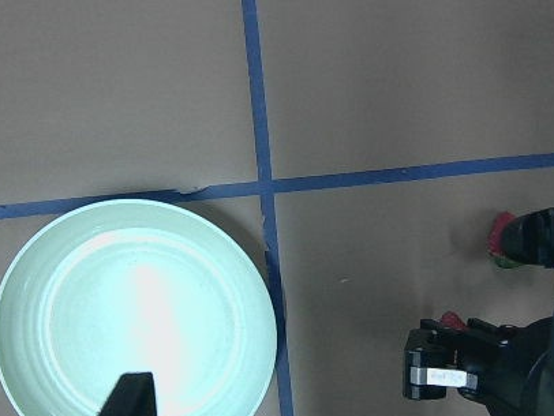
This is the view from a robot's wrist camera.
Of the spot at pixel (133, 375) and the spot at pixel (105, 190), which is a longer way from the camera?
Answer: the spot at pixel (105, 190)
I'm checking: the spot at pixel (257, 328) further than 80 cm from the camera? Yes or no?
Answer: no
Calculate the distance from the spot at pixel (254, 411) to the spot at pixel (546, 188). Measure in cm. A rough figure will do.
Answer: about 26 cm
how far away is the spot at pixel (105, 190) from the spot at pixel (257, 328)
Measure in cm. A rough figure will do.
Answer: about 15 cm
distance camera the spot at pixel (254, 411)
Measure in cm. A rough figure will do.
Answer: about 44 cm
